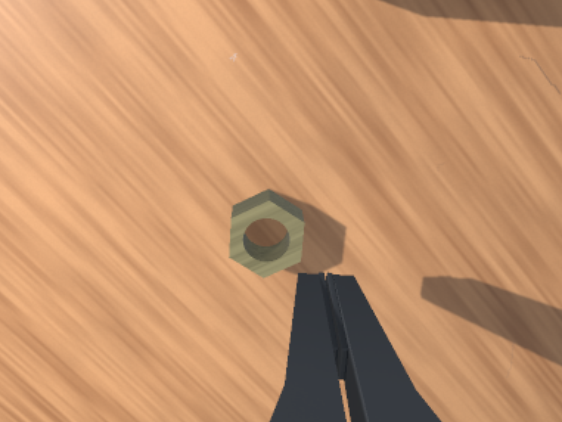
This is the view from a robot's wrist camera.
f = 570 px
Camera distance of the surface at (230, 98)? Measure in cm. Close to 19.5 cm.
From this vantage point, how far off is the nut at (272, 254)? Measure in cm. Looks like 20.7 cm.
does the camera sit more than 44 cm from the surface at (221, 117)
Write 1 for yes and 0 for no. 0
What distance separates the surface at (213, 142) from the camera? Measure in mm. Maybe 201 mm.
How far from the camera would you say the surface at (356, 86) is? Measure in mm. The depth is 196 mm.
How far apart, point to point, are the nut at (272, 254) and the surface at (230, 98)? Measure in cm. Just about 5.8 cm.
